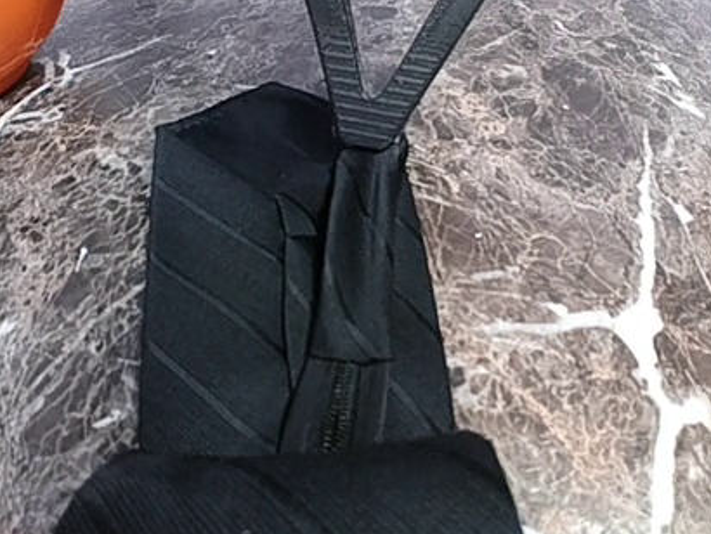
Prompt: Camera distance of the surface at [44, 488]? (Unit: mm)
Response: 106 mm

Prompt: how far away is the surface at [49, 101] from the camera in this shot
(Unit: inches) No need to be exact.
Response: 8 in

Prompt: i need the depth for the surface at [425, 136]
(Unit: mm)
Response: 191 mm

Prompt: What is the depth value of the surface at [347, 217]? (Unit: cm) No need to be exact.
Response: 15 cm

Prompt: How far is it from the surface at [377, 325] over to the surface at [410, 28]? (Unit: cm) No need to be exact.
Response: 16 cm

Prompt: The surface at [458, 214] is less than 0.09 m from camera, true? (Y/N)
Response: N

